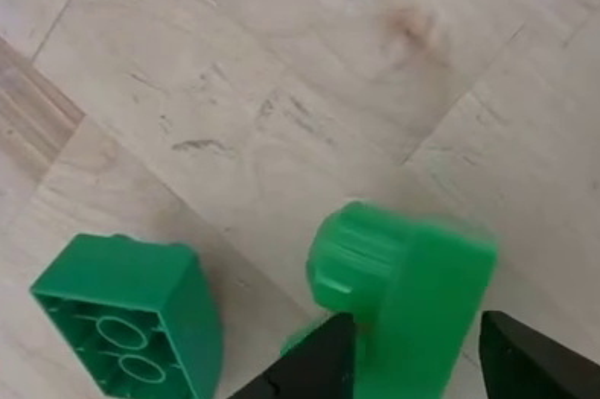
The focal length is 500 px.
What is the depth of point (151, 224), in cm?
14.2
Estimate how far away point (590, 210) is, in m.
0.12
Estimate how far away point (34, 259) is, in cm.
14.9
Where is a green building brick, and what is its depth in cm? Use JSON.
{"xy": [119, 291], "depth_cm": 11.4}
